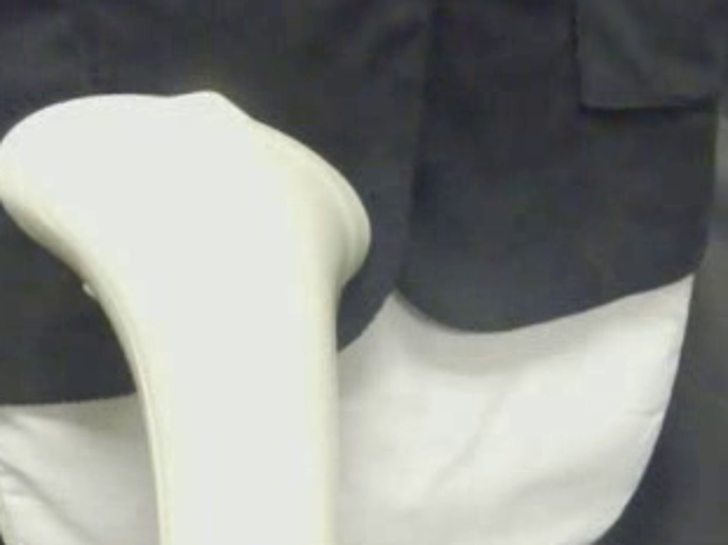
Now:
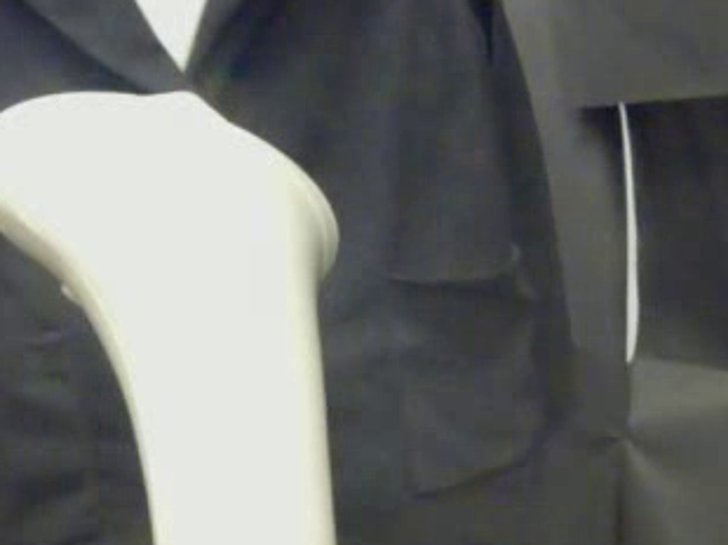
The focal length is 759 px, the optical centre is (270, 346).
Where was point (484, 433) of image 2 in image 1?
[669, 49]
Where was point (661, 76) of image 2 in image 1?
out of view
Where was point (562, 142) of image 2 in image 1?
out of view
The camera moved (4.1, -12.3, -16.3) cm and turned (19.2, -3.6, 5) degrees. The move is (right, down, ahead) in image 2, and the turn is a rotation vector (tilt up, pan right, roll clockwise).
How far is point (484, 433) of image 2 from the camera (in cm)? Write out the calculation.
Same point in image 1: (669, 49)
Lens distortion: too large to triangulate
Depth by eye ~ 44.0 cm
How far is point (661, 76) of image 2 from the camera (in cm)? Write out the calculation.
Same point in image 1: out of view, so can't triangulate
Depth by eye ~ 74.9 cm
